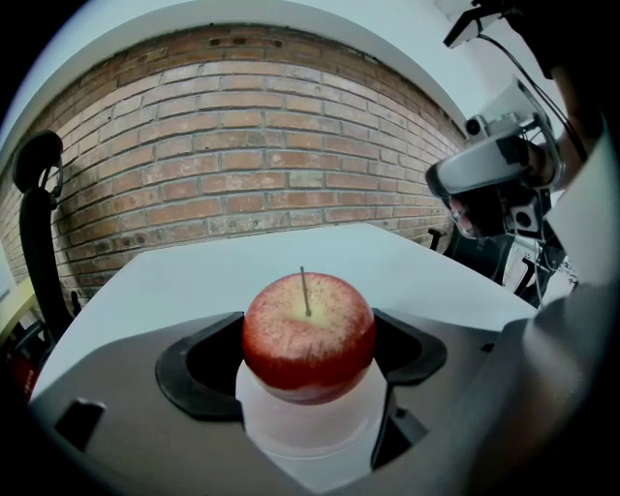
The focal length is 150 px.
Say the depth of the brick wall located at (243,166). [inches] 13.0
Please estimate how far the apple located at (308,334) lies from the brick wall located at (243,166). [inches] 15.8
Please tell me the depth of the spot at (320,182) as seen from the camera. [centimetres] 42.5
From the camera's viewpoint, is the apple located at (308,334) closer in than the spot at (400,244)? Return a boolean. true
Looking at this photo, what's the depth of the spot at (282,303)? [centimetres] 9.0
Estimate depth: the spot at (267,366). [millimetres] 67
